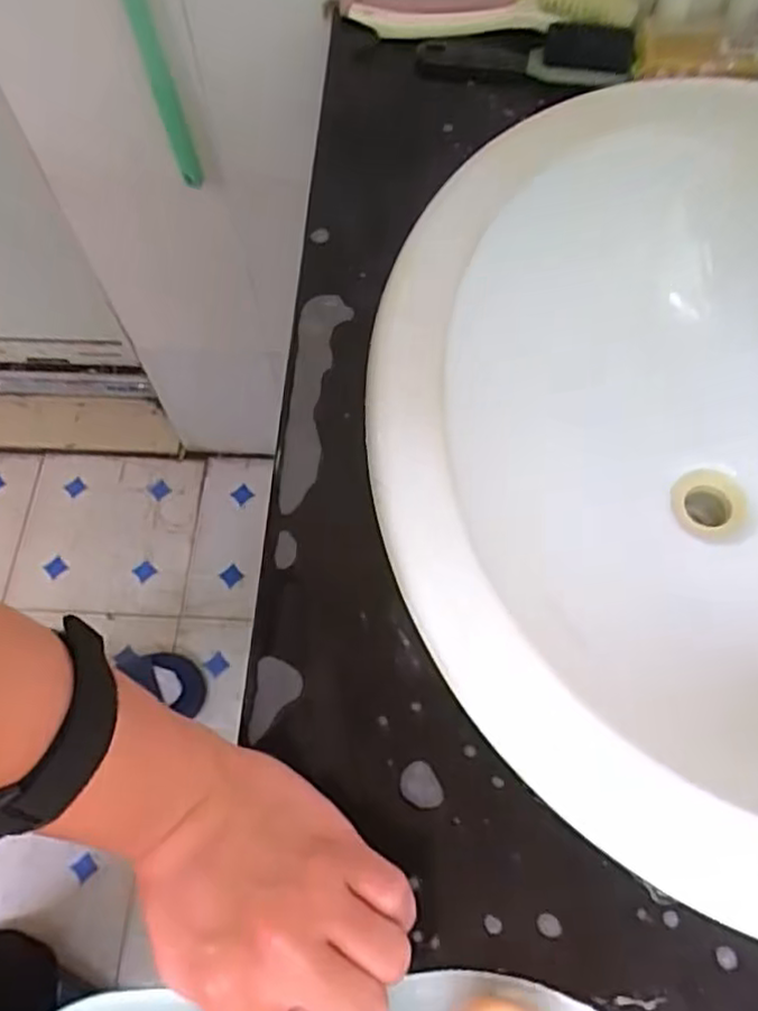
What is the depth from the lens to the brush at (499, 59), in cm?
52.9
